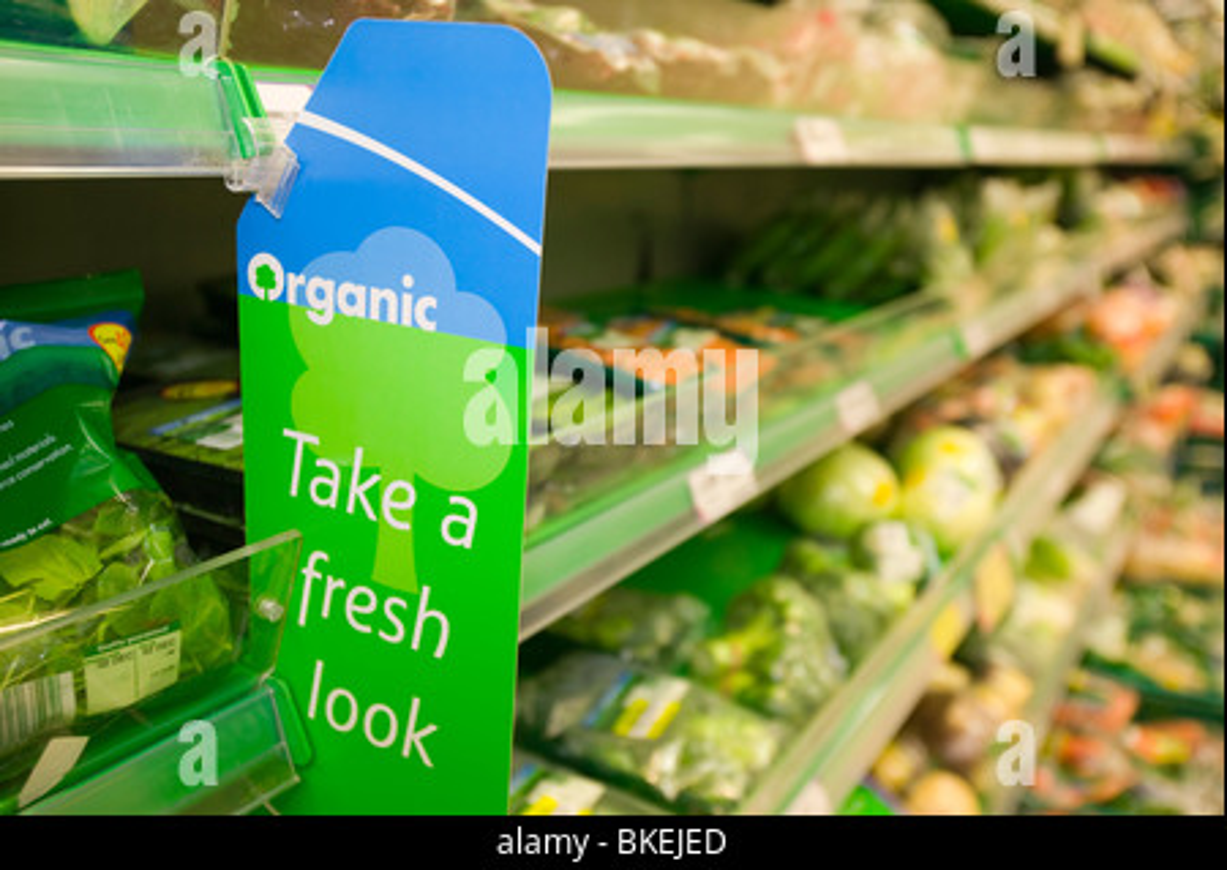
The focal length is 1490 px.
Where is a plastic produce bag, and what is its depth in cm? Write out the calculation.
Pixel: (647, 732)
Edges: (519, 691), (764, 767)
Size in the image = √((764 − 519)² + (767 − 691)²) = 257 px
Real size ≈ 20.0 cm
Distance from the camera = focal length × real size ÷ size in the image = 1490 × 20.0 ÷ 257 = 116.0 cm
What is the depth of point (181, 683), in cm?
84.6
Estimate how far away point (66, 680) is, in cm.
77.8
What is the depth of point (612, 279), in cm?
168.1
